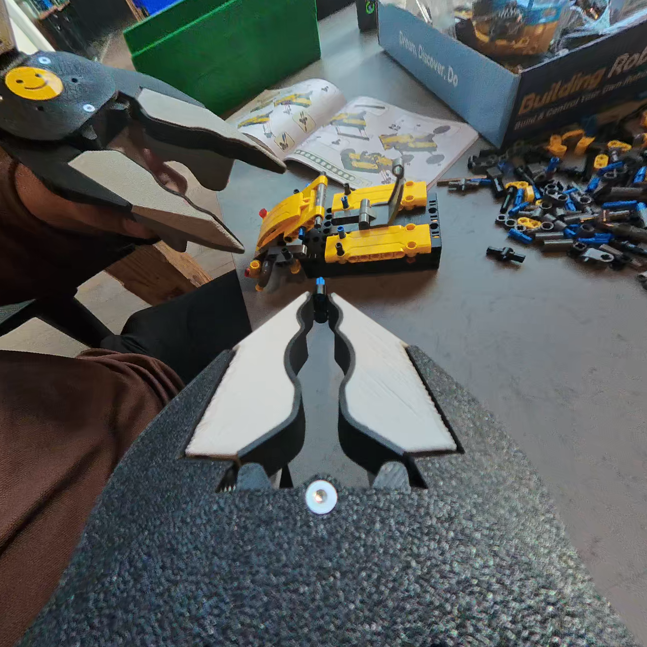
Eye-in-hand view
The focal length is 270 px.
> Tell me the distance from the viewpoint to the spot at pixel (460, 13). Measure in m. Return JSON.
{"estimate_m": 0.286}
> Please tell me the depth of the spot at pixel (492, 392) as seen from the camera. Measure in m. Return JSON.
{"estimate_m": 0.157}
> the spot at pixel (589, 68) vs the spot at pixel (645, 408), which is further away
Return JSON.
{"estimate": "spot at pixel (589, 68)"}
> Find which of the spot at pixel (271, 626) and the spot at pixel (435, 312) lies farther from the camera. Return JSON.
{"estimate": "spot at pixel (435, 312)"}
> Say the depth of the spot at pixel (16, 520). Measure in m. Return JSON.
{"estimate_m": 0.155}
